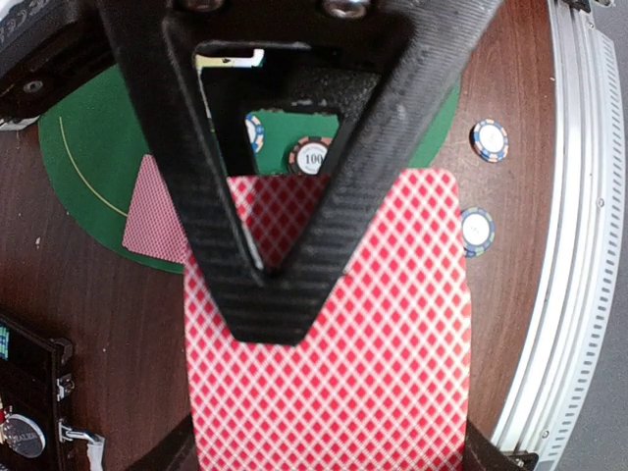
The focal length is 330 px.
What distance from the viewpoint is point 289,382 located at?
0.07 m

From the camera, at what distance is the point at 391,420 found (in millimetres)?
63

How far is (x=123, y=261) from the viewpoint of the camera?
271 millimetres

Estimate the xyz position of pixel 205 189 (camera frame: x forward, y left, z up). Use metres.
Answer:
(0.053, 0.020, 0.009)

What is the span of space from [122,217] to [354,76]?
0.863 feet

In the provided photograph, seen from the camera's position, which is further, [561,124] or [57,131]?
[561,124]

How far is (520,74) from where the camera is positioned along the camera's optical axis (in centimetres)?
29.0

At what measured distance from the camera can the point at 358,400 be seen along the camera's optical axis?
64mm

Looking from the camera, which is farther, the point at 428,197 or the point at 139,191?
the point at 139,191

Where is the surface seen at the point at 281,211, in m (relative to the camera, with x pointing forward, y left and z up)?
(0.067, 0.008, 0.007)

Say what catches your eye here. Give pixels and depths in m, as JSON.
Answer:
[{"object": "deck", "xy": [333, 363], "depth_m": 0.065}]

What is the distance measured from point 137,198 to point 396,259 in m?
0.28

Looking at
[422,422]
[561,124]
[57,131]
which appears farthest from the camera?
[561,124]

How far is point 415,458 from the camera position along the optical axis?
0.204ft

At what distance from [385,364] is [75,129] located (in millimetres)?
374

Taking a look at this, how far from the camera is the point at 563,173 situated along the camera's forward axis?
0.29m

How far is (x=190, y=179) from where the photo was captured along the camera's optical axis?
52 millimetres

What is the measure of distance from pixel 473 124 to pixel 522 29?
0.565ft
